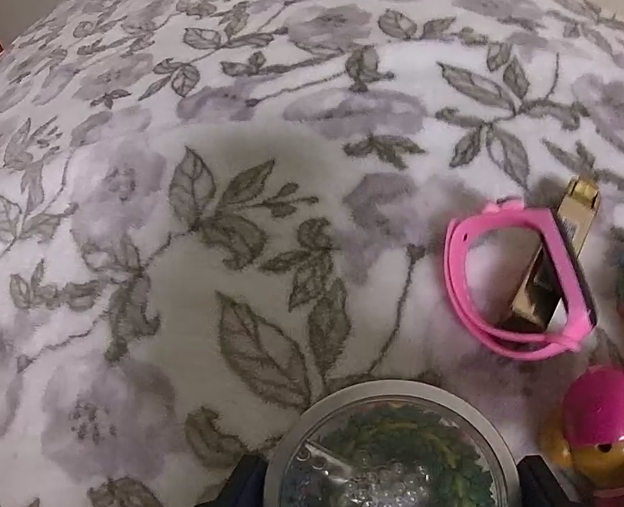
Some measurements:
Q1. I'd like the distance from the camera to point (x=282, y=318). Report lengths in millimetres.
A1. 169 mm

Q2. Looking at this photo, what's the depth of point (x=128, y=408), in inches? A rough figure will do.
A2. 6 in

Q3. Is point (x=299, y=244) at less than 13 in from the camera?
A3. Yes

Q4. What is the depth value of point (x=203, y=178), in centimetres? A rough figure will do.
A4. 22 cm

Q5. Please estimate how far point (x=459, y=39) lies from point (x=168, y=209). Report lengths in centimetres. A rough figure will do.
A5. 21 cm

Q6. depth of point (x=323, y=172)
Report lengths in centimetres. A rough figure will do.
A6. 21 cm

